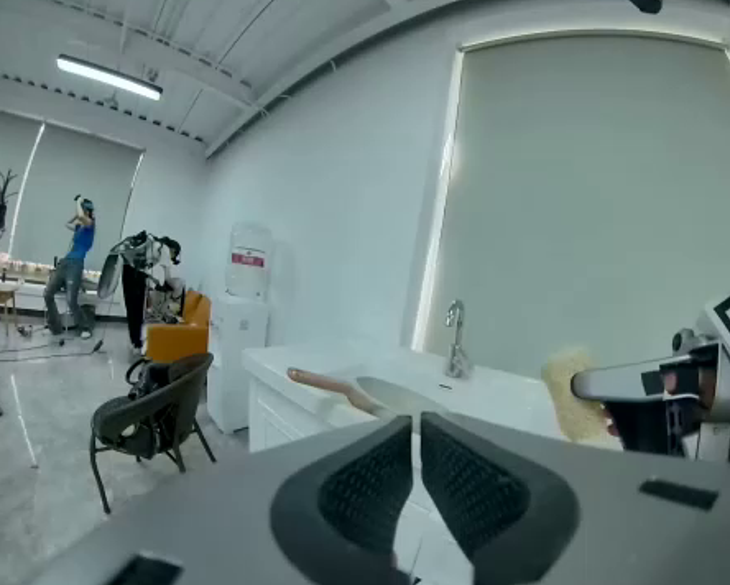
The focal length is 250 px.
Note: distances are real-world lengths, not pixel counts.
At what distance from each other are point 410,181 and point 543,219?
1.895 ft

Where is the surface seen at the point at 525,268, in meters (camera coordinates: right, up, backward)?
(0.605, 0.093, -0.815)

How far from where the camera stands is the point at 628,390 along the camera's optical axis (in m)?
0.118

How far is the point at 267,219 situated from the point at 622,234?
204.3 centimetres

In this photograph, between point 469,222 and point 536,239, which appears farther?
point 469,222

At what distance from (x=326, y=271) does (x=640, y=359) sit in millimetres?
1391

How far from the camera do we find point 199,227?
3041 millimetres

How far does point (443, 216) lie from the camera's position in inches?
41.95

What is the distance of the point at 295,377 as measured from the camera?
417 millimetres

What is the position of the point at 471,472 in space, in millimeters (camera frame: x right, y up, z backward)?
(33, -61, -67)

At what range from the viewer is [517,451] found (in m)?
0.062

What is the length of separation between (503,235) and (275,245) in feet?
4.534

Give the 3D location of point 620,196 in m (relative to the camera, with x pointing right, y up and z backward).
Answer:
(0.931, 0.371, -0.589)

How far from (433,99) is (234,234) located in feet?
4.341

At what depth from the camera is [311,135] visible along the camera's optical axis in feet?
5.208

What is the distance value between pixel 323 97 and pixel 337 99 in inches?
9.02

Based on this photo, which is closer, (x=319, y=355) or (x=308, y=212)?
(x=319, y=355)

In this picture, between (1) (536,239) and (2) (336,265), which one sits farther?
(2) (336,265)

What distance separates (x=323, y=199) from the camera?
4.514 ft

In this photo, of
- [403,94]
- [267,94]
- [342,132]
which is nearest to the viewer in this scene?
[403,94]

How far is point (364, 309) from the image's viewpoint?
1088 millimetres

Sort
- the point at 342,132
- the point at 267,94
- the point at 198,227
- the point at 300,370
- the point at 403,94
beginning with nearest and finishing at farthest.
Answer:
the point at 300,370
the point at 403,94
the point at 342,132
the point at 267,94
the point at 198,227

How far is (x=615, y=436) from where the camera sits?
5.25 inches
